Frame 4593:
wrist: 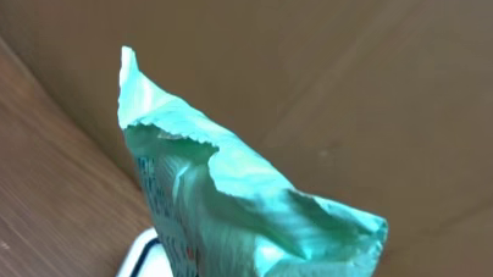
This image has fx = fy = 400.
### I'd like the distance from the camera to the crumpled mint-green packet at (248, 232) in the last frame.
Along the camera's viewing axis, the crumpled mint-green packet at (248, 232) in the last frame is 0.077 m out.

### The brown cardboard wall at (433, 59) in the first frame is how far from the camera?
The depth of the brown cardboard wall at (433, 59) in the first frame is 0.225 m.

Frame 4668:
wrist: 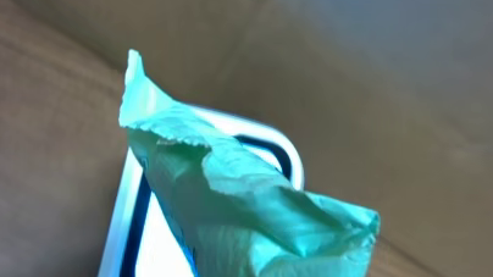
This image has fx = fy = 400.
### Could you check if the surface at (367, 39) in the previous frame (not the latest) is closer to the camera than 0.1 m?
no

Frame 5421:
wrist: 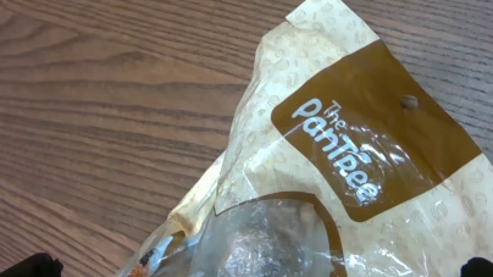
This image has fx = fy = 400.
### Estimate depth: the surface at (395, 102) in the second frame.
The range from the camera to the surface at (395, 102) in the second frame is 0.219 m.

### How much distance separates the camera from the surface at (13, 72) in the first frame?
The surface at (13, 72) in the first frame lies at roughly 0.464 m from the camera.

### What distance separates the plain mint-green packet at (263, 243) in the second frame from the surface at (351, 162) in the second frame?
The estimated distance from the surface at (351, 162) in the second frame to the plain mint-green packet at (263, 243) in the second frame is 0.209 m.

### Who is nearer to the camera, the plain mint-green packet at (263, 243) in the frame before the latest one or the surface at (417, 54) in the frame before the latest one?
Looking at the plain mint-green packet at (263, 243) in the frame before the latest one and the surface at (417, 54) in the frame before the latest one, the camera sits closer to the plain mint-green packet at (263, 243) in the frame before the latest one.

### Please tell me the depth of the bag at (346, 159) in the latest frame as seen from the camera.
The camera is separated from the bag at (346, 159) in the latest frame by 0.169 m.

